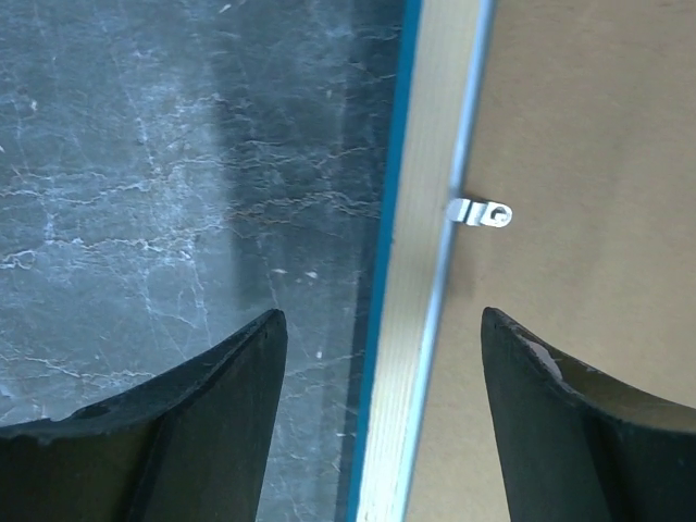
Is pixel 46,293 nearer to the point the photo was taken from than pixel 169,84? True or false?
false

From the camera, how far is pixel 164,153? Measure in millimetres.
About 140 millimeters from the camera.

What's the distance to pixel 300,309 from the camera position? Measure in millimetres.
165 millimeters or so.

